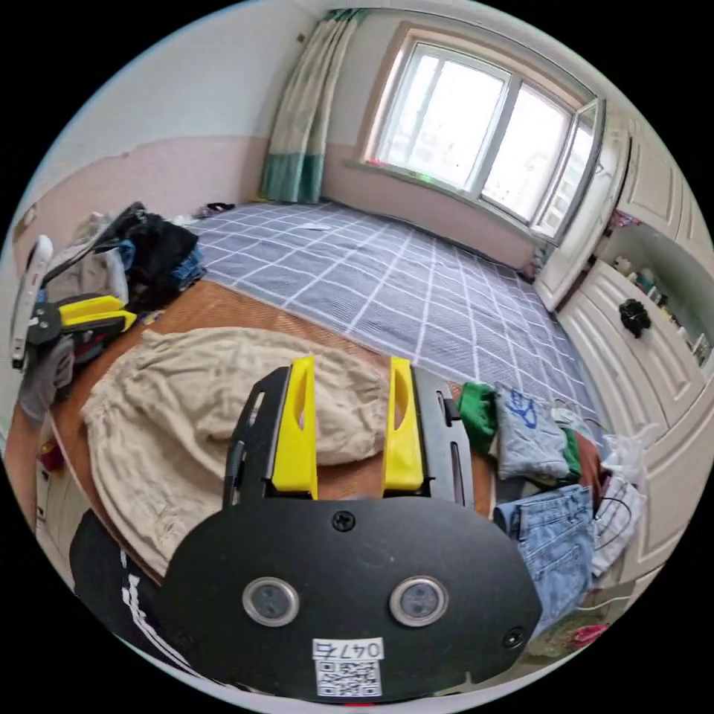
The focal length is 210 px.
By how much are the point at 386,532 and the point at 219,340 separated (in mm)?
444

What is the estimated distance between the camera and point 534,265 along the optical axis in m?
1.154

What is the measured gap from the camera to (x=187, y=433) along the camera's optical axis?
0.245 meters

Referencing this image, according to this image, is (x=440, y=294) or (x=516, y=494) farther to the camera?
(x=440, y=294)

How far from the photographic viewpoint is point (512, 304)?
920mm

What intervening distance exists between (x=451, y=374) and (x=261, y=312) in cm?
49.4

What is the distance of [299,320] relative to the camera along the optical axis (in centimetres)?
48.7

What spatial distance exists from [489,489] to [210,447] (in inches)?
19.55

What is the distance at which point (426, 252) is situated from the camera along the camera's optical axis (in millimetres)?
1055

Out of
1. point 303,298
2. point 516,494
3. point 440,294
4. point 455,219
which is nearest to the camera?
point 516,494

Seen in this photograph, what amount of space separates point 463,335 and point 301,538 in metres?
0.681

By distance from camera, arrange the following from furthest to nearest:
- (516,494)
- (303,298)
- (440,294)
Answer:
(440,294), (303,298), (516,494)

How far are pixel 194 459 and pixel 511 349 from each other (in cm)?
91.4

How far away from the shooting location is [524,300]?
3.317 feet

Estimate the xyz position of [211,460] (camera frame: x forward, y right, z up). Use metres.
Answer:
(0.237, -0.210, -0.140)

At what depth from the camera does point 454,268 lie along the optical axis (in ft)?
3.300

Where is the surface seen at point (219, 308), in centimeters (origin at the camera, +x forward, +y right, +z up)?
(44.9, -34.8, 13.6)

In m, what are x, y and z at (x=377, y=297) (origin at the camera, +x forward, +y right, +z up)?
(0.634, 0.061, 0.204)

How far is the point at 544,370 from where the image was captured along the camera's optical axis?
61.6cm

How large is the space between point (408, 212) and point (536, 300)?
42.75 inches

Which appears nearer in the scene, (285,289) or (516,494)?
(516,494)

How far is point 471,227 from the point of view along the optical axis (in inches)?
47.14
